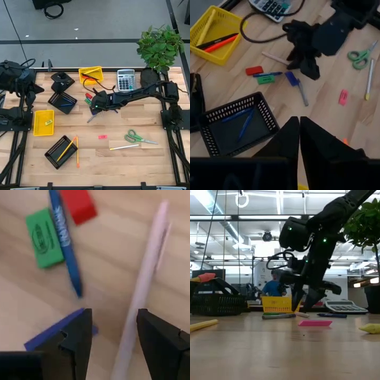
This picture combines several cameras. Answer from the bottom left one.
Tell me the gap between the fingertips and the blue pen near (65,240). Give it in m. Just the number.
0.067
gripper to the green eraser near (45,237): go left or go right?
left
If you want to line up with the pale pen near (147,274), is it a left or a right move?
right
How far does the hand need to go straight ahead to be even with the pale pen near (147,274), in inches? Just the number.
0.8
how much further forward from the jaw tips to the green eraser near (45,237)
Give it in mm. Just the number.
39
